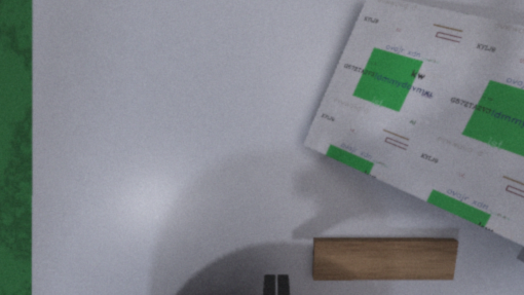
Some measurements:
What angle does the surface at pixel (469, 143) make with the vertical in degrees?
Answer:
~62 deg
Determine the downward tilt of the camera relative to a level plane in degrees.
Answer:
~82 deg
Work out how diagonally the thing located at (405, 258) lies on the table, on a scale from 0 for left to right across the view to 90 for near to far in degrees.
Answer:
~0 deg
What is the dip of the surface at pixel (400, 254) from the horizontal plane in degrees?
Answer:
~0 deg
